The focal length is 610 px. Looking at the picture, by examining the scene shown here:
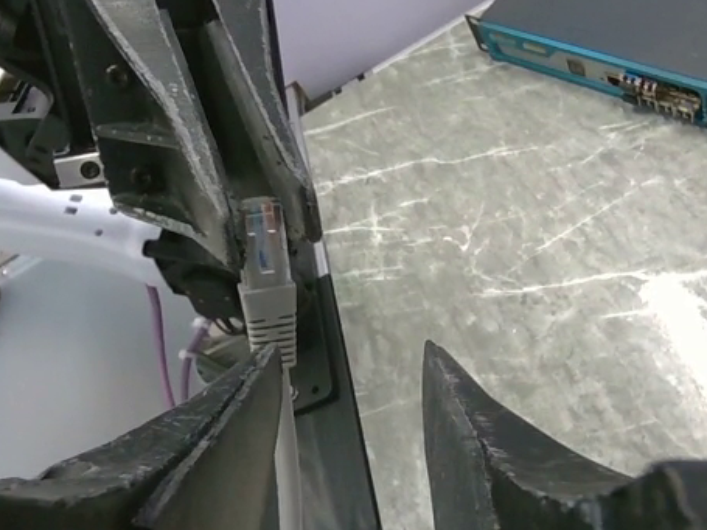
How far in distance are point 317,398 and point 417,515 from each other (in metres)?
0.119

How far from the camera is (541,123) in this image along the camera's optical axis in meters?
0.504

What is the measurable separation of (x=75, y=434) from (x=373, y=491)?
344 mm

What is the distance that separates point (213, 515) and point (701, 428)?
33.7cm

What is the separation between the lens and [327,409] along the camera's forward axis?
1.538 feet

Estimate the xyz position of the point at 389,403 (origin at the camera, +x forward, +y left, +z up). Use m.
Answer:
(0.447, -0.026, -0.102)

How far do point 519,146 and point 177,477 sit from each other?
0.475 m

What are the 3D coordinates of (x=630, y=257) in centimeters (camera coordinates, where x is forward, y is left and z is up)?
(40.9, -18.8, 0.5)

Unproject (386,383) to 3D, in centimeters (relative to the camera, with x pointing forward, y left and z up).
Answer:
(45.7, -2.5, -8.9)

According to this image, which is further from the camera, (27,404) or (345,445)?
(27,404)

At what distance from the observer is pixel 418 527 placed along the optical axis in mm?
391

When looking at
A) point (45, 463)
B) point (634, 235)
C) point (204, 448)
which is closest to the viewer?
point (204, 448)

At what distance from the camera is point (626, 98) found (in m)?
0.464

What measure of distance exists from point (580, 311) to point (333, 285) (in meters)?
0.212

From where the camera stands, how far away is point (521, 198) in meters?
0.479

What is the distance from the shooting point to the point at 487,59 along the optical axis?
0.574m

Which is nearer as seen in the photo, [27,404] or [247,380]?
[247,380]

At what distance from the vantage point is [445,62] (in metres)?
0.602

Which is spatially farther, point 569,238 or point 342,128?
point 342,128

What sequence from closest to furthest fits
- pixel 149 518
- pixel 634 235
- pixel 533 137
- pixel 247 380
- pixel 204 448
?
pixel 149 518
pixel 204 448
pixel 247 380
pixel 634 235
pixel 533 137

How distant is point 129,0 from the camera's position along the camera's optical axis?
0.155 m

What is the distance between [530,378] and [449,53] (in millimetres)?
348

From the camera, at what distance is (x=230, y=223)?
0.451 ft
